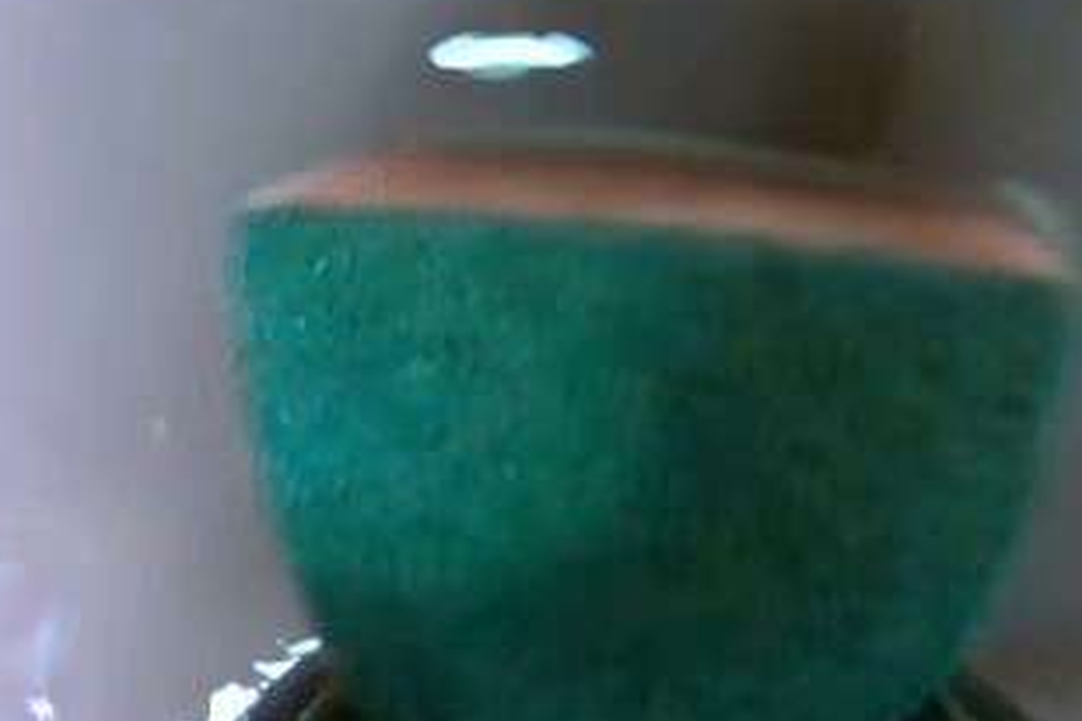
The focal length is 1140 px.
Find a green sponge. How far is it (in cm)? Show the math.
Location: (653, 442)
Edges: (295, 567), (999, 567)
Apparent span = 999 − 295 = 704 px
Actual span ≈ 4.8 cm
Distance from the camera = focal length × actual span ÷ apparent span = 1140 × 4.8 ÷ 704 = 7.8 cm
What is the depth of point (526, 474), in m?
0.075
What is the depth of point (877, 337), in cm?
7.4
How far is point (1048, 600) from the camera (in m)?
0.102
